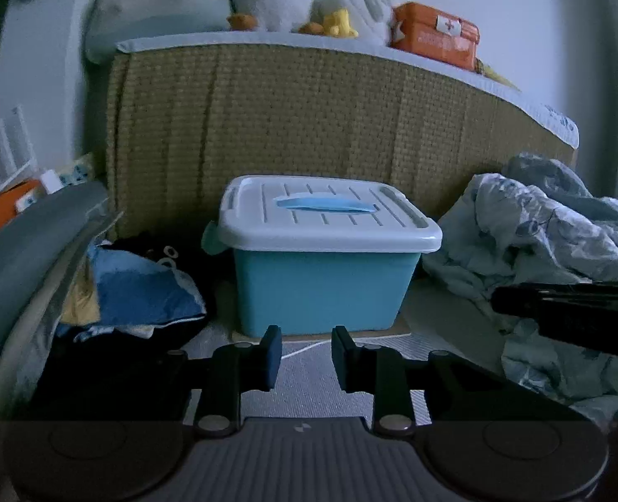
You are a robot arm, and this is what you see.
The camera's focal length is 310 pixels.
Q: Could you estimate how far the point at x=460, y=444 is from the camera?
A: Approximately 0.048m.
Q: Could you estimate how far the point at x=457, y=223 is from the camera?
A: Approximately 0.476m.
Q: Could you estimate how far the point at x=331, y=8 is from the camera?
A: Approximately 0.478m.
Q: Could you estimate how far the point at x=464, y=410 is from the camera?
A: Approximately 0.060m.
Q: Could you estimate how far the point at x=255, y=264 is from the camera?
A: Approximately 0.332m.
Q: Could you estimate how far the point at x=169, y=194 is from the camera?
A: Approximately 0.500m.
